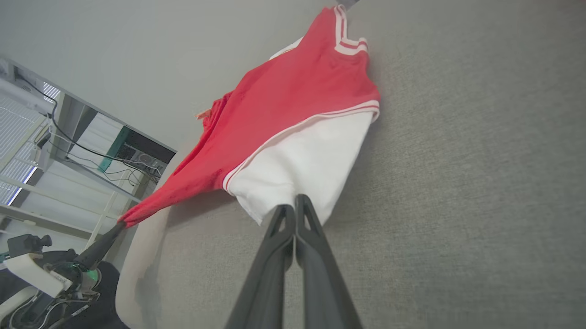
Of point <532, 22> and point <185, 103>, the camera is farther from point <185, 103>.
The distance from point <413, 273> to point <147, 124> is 105 cm.
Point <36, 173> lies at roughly 150 cm from the camera.
